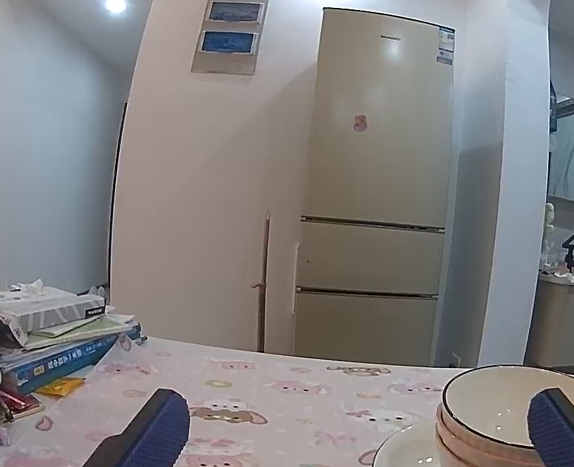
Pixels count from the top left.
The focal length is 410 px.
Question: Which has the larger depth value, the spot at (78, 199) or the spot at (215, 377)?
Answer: the spot at (78, 199)

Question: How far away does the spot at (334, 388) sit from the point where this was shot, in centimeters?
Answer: 53cm

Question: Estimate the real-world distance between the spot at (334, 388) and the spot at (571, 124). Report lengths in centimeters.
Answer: 230cm

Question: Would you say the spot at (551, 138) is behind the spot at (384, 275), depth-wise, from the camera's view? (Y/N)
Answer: Y

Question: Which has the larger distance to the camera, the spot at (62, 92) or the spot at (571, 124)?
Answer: the spot at (62, 92)

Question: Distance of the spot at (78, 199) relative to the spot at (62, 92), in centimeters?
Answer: 99cm

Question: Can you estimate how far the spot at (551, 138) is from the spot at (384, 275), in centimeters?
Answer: 146cm

